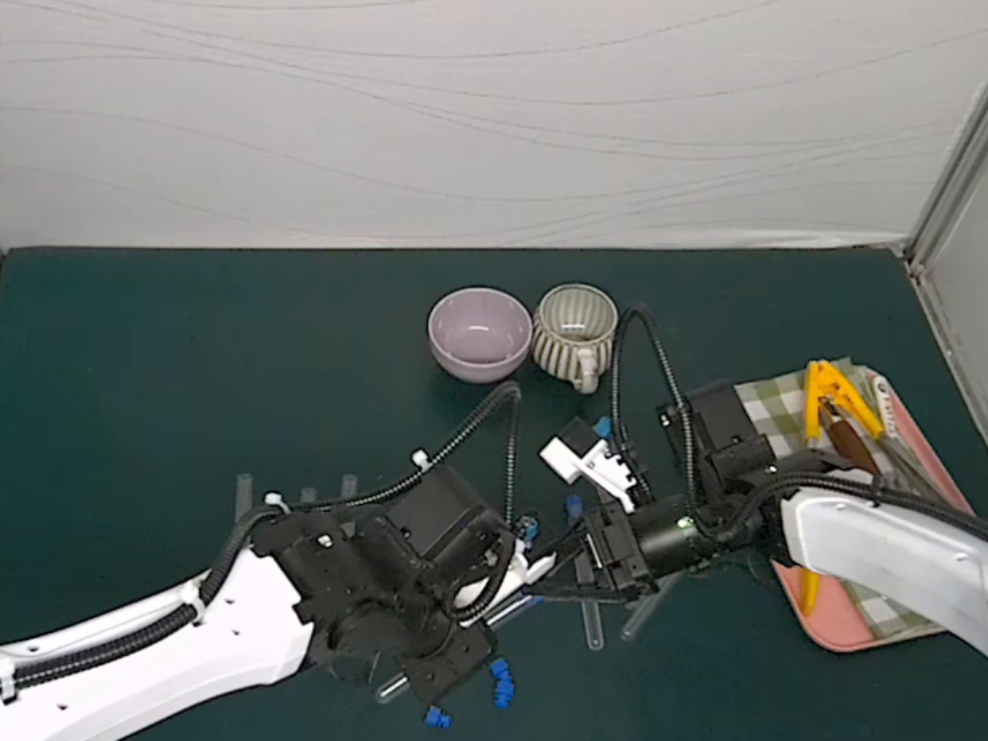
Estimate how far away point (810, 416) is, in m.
1.047
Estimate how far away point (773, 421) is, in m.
1.066
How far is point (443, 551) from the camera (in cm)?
62.0
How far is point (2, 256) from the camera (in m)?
1.238
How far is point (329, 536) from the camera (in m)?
0.581
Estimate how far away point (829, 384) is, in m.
1.065
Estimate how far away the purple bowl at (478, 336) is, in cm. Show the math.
Physical span ≈ 11.7 cm
Opposite edges: (426, 336), (531, 336)
Apparent span = 531 - 426 = 105 px
Focal length ≈ 980 px
Distance = focal length * physical span / apparent span = 980 * 11.7 / 105 = 109.2 cm
